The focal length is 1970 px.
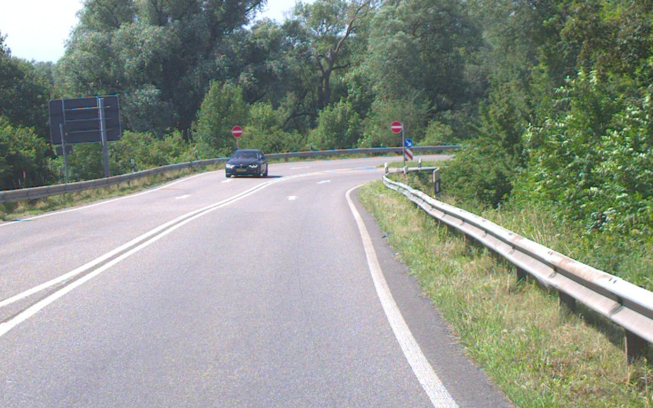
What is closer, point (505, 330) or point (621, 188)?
point (505, 330)

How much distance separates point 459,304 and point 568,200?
72.6 feet

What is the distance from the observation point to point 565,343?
15598 mm

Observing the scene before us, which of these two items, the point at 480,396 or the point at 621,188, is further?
the point at 621,188

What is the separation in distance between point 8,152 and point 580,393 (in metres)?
58.5

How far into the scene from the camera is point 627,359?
14965mm

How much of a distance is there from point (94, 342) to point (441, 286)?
22.4 feet

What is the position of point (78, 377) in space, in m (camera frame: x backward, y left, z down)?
(-14.03, 1.77, 1.23)

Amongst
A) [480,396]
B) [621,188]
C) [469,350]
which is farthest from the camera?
[621,188]

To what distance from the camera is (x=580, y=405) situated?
12.3 metres

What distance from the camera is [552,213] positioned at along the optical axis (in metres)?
44.3

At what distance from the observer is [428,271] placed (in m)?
25.8

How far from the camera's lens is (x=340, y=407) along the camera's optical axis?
1227cm

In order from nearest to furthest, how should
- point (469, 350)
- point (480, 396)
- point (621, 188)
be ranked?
point (480, 396), point (469, 350), point (621, 188)

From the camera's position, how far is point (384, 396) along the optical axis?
1301 cm

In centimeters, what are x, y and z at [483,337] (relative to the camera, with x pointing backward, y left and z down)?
(-1537, -122, 103)

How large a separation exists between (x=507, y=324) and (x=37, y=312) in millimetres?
5152

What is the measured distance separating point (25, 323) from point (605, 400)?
7.21 metres

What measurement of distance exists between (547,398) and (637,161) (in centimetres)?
2178

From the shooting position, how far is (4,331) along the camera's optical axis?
17.7 m

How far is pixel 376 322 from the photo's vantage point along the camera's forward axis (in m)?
18.7

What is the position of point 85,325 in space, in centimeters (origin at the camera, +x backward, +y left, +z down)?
(-1814, 222, 111)
